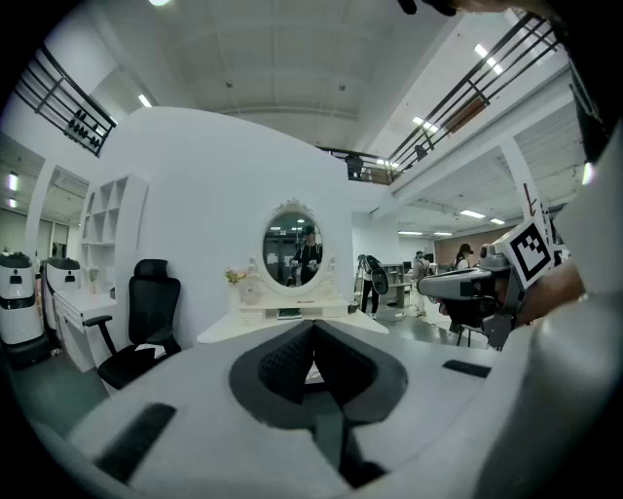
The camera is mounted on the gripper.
Operator: Distance of the point at (431, 138) from the lens in cm? Round it.
Robot: Estimated at 197 centimeters.
Operator: I need the actual distance from the point at (400, 179) to the point at (431, 138), not the on-screen one. (in cm) Round it.
Robot: That's roughly 110 centimeters.
Operator: How far off is the point at (400, 179) from whoever took this picture in cm? Round it.
Robot: That's 284 centimeters.
